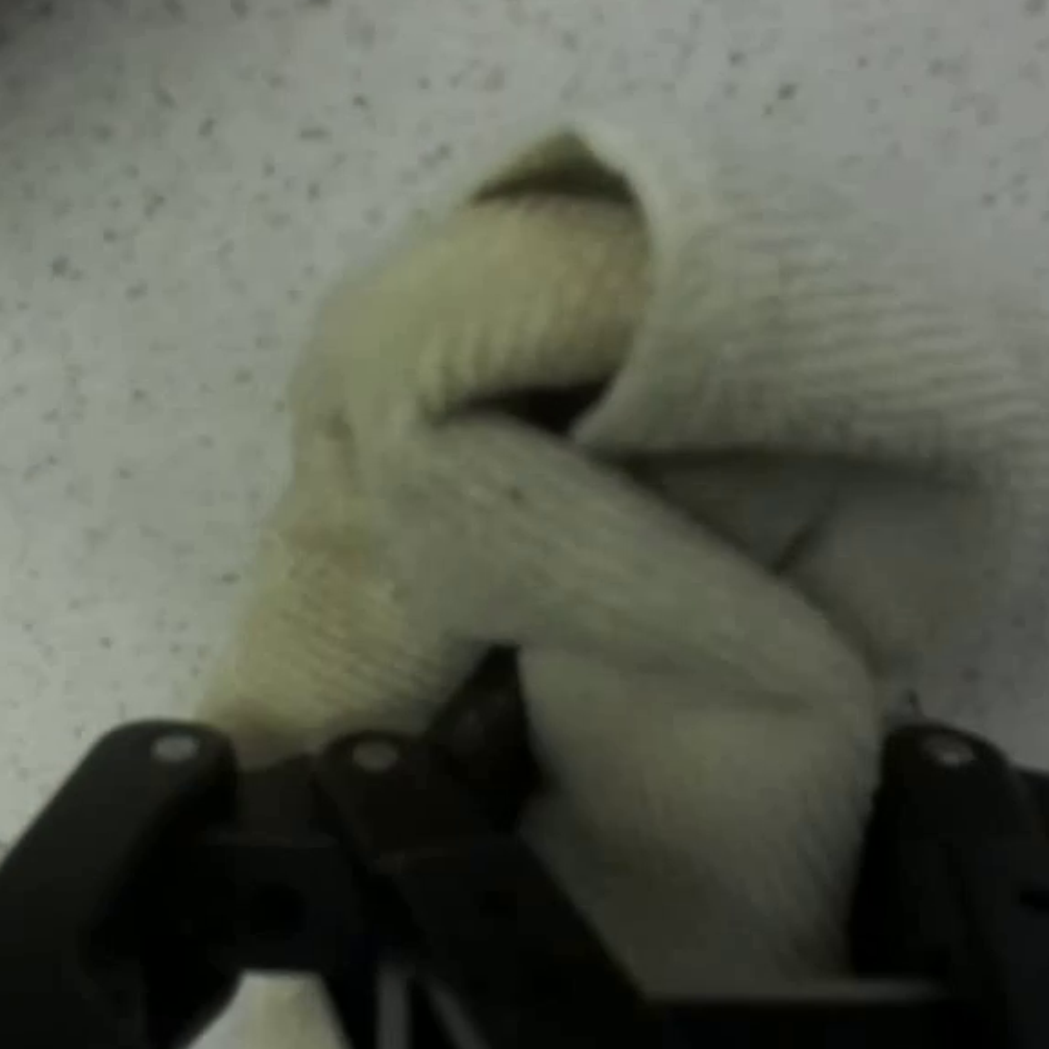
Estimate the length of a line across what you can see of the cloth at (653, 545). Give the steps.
Actual size ≈ 7.6 cm
Endpoints: (300, 368), (908, 673)
Size in pixels = √((908 - 300)² + (673 - 368)²) = 680 px
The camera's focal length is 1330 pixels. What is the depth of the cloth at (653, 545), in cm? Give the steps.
Depth = focal length · actual size / size in pixels = 1330 · 7.6 / 680 = 14.9 cm
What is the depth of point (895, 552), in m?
0.14
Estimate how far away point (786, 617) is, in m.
0.12
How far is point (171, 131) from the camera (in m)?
0.15
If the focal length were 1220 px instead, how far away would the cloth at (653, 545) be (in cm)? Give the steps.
Depth = focal length · actual size / size in pixels = 1220 · 7.6 / 680 = 13.6 cm
